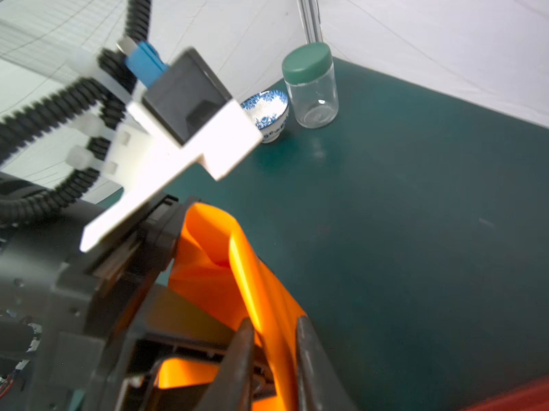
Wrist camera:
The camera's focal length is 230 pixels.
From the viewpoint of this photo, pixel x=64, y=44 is 41.3cm away.
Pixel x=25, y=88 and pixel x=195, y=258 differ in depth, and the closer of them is pixel x=195, y=258.
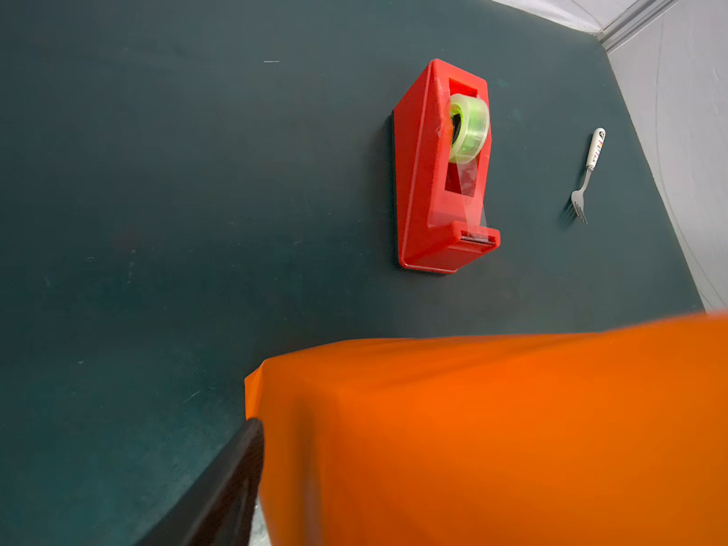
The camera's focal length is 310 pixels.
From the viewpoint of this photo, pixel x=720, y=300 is 49.7cm away.
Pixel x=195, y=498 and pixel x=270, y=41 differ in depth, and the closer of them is pixel x=195, y=498.
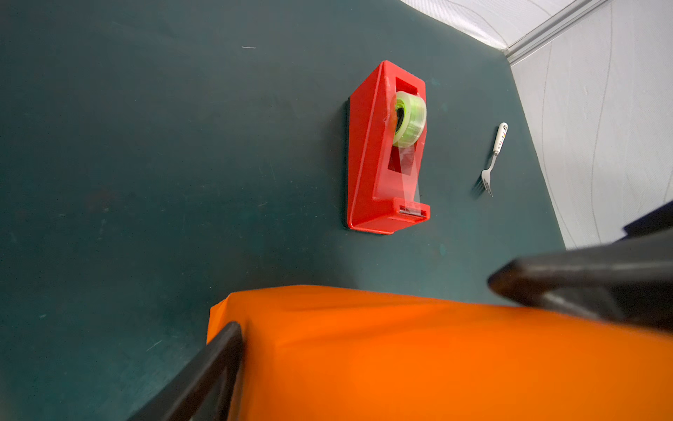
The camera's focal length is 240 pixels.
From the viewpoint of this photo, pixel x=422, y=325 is 9.1cm away.
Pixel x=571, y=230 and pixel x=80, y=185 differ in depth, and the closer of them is pixel x=80, y=185.
